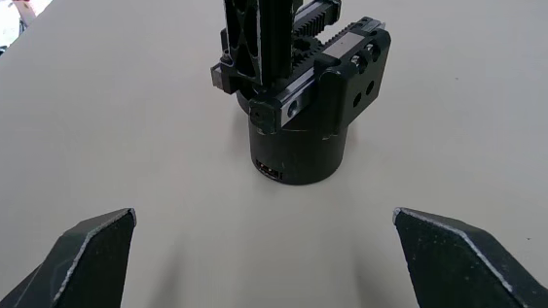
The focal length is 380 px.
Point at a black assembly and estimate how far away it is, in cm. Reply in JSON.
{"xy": [300, 86], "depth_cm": 13.5}
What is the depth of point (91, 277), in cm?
7.2
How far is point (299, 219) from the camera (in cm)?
16.7
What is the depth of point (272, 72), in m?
0.132
